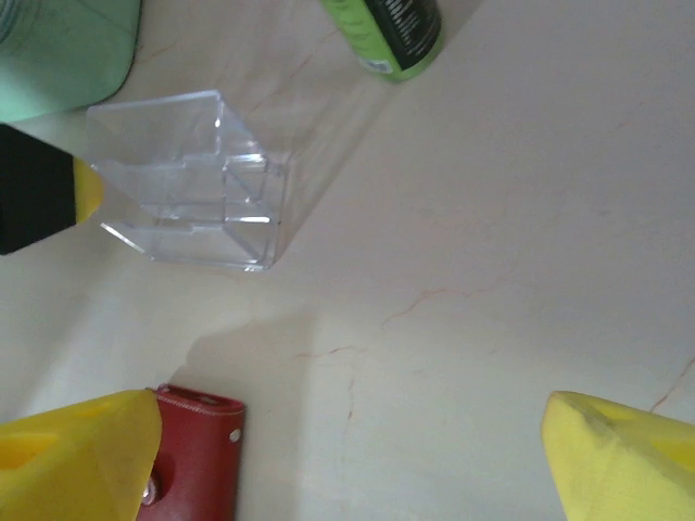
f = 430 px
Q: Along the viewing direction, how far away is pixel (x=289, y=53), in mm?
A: 274 millimeters
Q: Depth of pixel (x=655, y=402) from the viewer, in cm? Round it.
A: 17 centimeters
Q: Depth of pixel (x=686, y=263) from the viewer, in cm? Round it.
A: 17 centimeters
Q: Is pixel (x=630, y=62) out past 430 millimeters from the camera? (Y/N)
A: N
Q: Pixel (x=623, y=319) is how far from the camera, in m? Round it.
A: 0.18 meters
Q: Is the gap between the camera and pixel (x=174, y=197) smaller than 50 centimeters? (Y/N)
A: Y
